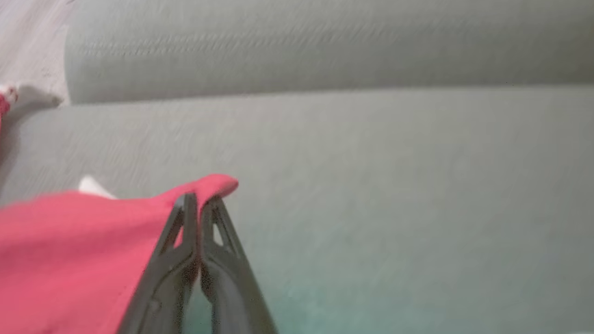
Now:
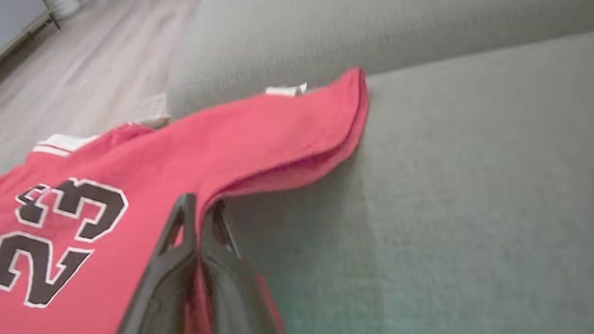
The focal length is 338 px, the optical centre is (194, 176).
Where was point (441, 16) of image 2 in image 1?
[394, 19]
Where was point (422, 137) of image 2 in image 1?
[337, 243]
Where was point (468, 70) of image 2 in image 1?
[412, 131]
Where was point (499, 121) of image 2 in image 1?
[435, 236]
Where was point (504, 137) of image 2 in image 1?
[436, 268]
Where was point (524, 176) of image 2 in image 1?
out of view
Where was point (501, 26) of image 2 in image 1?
[456, 45]
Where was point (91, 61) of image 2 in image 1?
out of view
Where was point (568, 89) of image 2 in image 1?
[524, 196]
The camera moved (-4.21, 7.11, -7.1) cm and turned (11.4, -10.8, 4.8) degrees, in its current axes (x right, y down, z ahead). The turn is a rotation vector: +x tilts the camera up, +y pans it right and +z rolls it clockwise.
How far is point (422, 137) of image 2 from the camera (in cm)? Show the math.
Same point in image 1: (337, 243)
Lens distortion: small
Without the rotation = (337, 243) rotated by (-11.4, 10.8, -4.8) degrees = (442, 311)
Shift in y = 311 - 137 = 174 px
Pixels from centre = 311 - 176 = 135 px
Depth = (focal length * move down - pixels from centre * move ahead) / shift = (338 * 7.11 - 135 * (-7.1)) / 174 = (2403.18 - (-958.5)) / 174 = 3361.68 / 174 = 19.3 cm
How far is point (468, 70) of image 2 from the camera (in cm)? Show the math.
Same point in image 1: (412, 131)
Lens distortion: too large to triangulate
Depth by eye ≈ 22.6 cm
